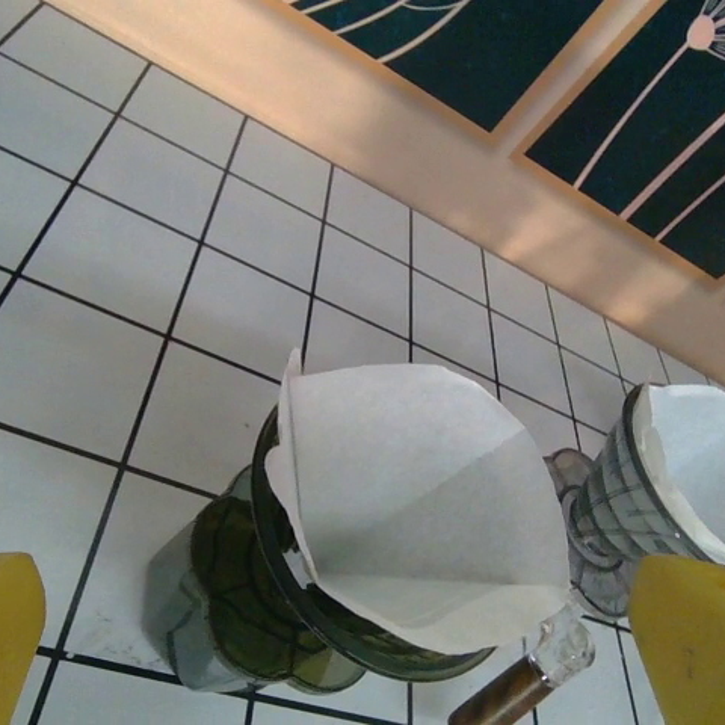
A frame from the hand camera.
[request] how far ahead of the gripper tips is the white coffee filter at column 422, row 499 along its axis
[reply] About 11 cm
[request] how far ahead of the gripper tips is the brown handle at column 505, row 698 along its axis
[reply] About 13 cm
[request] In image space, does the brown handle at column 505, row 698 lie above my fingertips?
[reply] No
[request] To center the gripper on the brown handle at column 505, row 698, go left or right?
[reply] Right
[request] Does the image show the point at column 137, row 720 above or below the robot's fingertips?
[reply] Below
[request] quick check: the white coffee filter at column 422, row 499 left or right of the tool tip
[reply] Right
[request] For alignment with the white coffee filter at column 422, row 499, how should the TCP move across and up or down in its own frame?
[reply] 3 cm right, 7 cm down
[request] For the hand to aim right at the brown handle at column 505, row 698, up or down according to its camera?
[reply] Down
